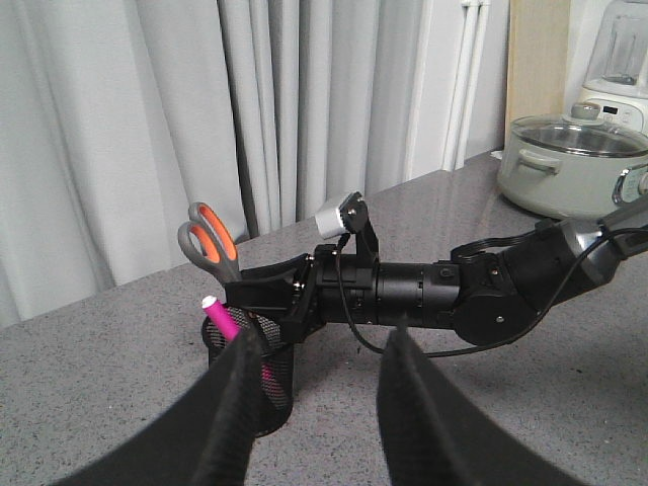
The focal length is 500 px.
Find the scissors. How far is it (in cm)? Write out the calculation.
Position in the image: (217, 255)
Edges: (189, 219), (235, 281)
Size in the image = sqrt((235 - 189)^2 + (281 - 219)^2) = 77 px
True size: about 7.1 cm
Depth = focal length * true size / size in the image = 500 * 7.1 / 77 = 46.1 cm
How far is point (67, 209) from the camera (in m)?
0.596
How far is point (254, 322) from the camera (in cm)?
44.6
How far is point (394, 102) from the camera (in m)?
0.951
